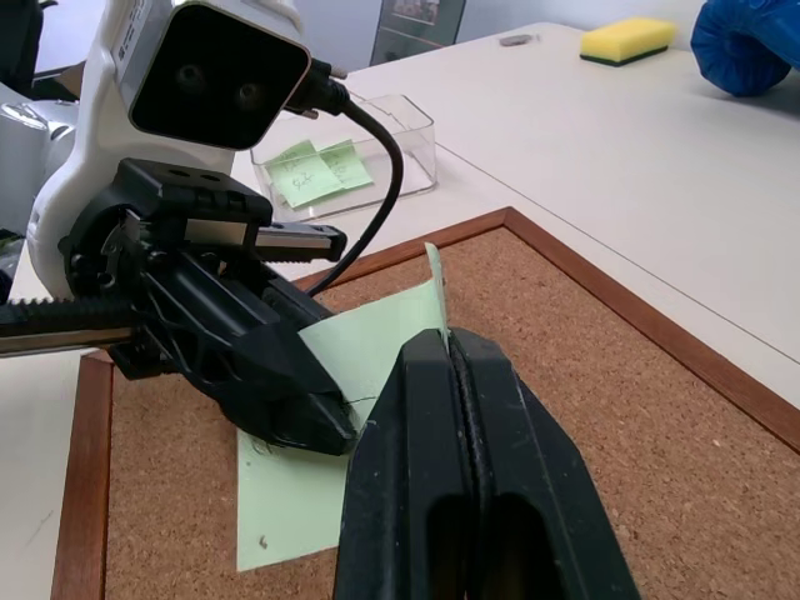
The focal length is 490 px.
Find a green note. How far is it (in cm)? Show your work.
Location: (301, 175)
Endpoints: (280, 193), (324, 162)
Size in the image = sqrt((324 - 280)**2 + (193 - 162)**2) = 54 px
Physical size ~ 4.6 cm
Distance = focal length * physical size / size in the image = 490 * 4.6 / 54 = 41.7 cm
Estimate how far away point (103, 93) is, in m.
0.127
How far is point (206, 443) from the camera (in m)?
0.225
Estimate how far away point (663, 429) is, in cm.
20.3
